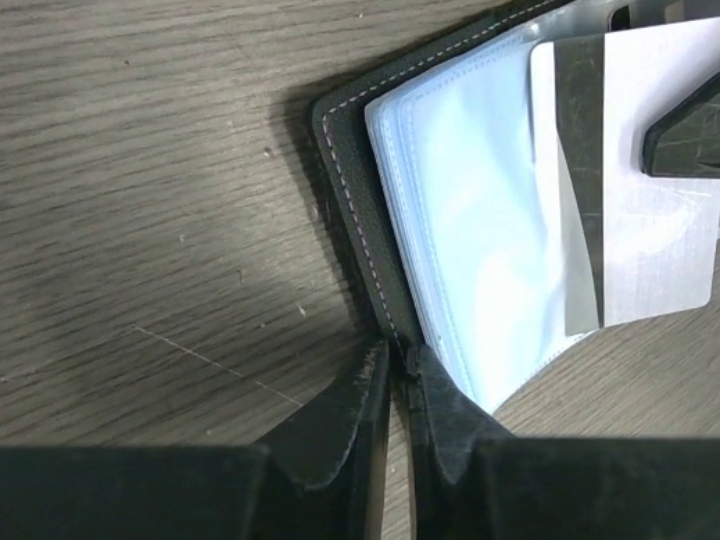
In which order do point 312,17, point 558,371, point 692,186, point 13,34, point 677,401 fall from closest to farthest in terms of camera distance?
point 13,34 → point 312,17 → point 692,186 → point 558,371 → point 677,401

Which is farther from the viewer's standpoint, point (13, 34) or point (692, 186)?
point (692, 186)

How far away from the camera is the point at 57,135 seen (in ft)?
0.338

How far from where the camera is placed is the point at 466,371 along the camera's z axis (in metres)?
0.154

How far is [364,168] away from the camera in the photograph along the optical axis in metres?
0.129

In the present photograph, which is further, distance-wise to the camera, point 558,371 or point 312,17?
point 558,371

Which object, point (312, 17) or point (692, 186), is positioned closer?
point (312, 17)

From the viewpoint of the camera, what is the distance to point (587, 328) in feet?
0.566

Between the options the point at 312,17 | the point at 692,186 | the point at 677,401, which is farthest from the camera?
the point at 677,401

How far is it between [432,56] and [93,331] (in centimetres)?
9.0

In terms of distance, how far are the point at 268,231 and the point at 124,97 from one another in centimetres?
3.7

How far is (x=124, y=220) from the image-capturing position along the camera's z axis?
0.367 feet

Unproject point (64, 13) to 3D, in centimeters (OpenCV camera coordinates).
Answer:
(-4.7, -4.1, 9.9)

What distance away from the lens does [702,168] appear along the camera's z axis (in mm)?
151

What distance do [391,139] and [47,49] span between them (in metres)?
0.062

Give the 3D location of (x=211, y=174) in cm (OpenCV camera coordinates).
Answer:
(-2.8, -1.8, 11.8)

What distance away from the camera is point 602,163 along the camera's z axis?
157mm

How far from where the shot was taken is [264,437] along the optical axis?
0.281 ft

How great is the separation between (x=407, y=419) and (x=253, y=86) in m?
0.092

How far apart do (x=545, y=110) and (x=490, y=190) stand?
26mm

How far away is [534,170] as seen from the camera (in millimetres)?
152

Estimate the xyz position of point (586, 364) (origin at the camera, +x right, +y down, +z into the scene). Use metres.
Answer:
(0.079, 0.033, 0.204)

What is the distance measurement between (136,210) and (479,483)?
0.093 m
